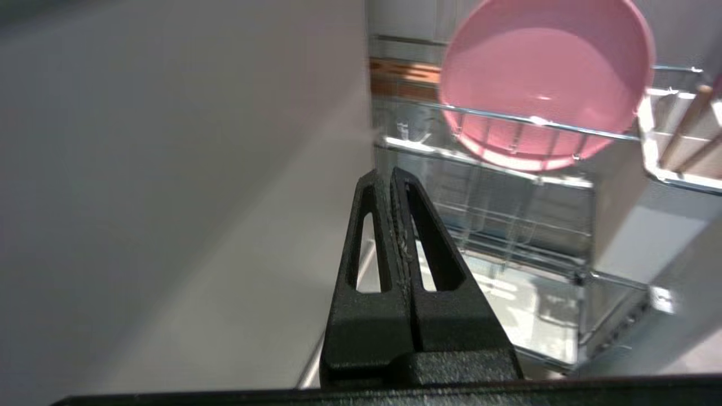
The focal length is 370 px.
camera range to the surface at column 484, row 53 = 0.394 metres.
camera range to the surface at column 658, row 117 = 0.393 metres.
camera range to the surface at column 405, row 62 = 0.499 metres.
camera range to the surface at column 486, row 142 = 0.446 metres.
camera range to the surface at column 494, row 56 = 0.394 metres.
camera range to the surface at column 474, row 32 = 0.382 metres.
